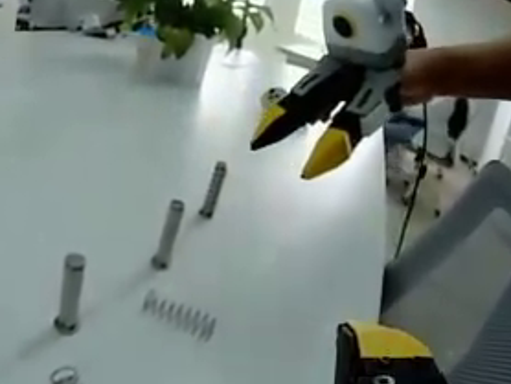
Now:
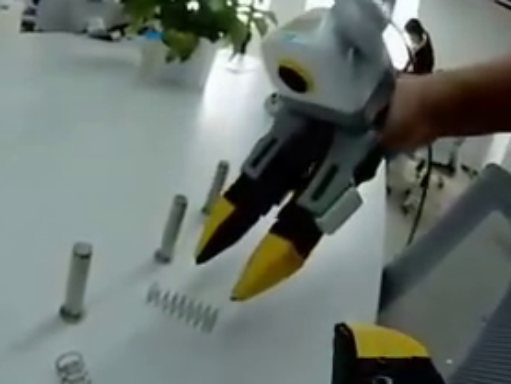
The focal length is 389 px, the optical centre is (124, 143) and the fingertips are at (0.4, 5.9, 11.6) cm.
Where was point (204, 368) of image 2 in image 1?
[202, 375]
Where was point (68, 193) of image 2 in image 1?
[62, 199]
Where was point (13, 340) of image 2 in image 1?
[8, 351]
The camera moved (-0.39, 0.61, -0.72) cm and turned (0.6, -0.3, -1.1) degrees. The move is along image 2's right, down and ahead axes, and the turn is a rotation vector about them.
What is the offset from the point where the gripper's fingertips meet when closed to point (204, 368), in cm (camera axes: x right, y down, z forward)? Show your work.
Match in image 1: (202, 375)
Lens distortion: too large to triangulate
Depth ≈ 20.6 cm
Right of the camera ≈ 4.9 cm
Down from the camera ≈ 13.8 cm
Offset = (right, down, depth) − fingertips = (4.9, 13.8, 20.6) − (0.4, 5.9, 11.6) = (4.5, 7.9, 9.0) cm
Between the fingers? no
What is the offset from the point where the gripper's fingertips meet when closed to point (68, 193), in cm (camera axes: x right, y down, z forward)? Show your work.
Match in image 1: (62, 199)
Lens distortion: small
Without the rotation = (62, 199) rotated by (-0.6, 0.3, 1.1) degrees = (63, 202)
Parallax in y = 202 − 193 = 9 px, too small to triangulate
Depth ≈ 37.6 cm
Right of the camera = (x − centre x) × depth / focal length = (68 − 124) × 37.6 / 389 = -5.4 cm
Down from the camera = (y − centre y) × depth / focal length = (193 − 143) × 37.6 / 389 = 4.8 cm
Offset = (right, down, depth) − fingertips = (-5.4, 4.8, 37.6) − (0.4, 5.9, 11.6) = (-5.8, -1.1, 26.0) cm
Between the fingers? no
